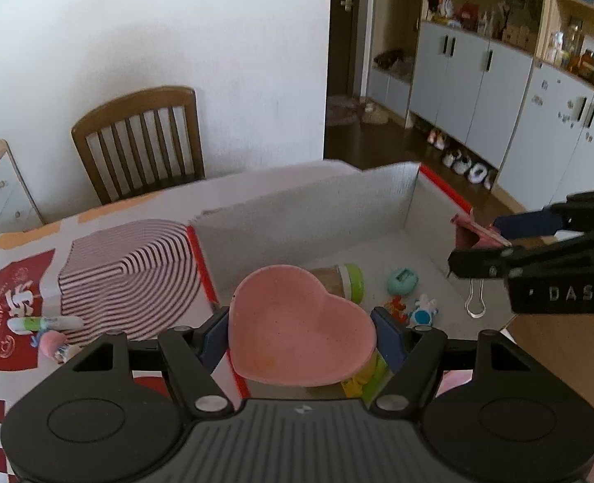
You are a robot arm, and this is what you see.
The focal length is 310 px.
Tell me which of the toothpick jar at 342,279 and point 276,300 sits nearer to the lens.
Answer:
point 276,300
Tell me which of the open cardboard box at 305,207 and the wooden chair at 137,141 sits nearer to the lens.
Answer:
the open cardboard box
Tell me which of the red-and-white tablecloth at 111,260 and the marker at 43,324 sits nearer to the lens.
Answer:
the marker
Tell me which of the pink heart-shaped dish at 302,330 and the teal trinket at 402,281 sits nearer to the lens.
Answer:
the pink heart-shaped dish
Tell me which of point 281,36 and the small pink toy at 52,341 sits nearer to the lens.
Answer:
the small pink toy at 52,341
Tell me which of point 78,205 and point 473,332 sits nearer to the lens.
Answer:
point 473,332
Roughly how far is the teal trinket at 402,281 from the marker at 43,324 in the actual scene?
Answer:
roughly 44.3 cm
